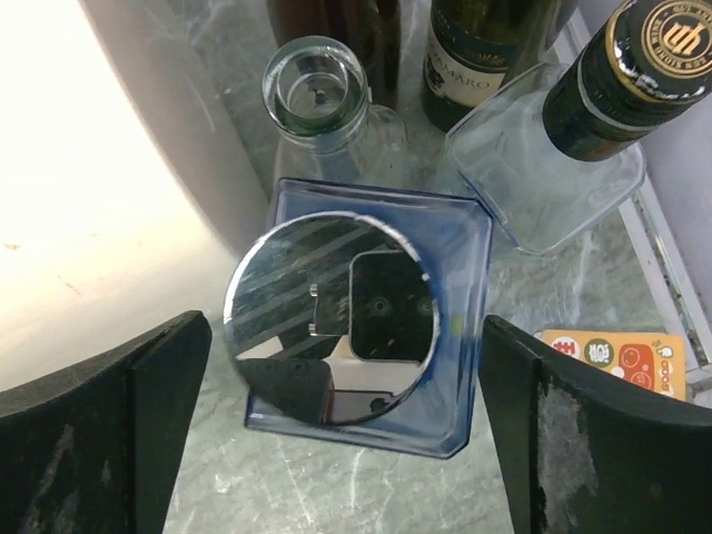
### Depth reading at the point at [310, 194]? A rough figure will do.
About 14 centimeters.

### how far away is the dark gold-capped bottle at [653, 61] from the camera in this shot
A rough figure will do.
Somewhere near 10 centimeters.

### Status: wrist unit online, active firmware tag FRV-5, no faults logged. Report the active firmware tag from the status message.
FRV-5

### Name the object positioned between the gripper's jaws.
A bluish clear container with a shiny round top

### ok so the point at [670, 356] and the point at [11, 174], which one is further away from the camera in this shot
The point at [670, 356] is farther.

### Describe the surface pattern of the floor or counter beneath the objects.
Grey-green with pale, marble-like veins

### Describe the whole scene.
Two dark gripper jaws sit on either side of a bluish, square-based container with a reflective round top. Several glass bottles stand behind it on a marbled grey-green surface. A pale panel is on the left, and a small orange card with colourful icons lies on the right.

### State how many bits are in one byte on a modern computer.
Eight

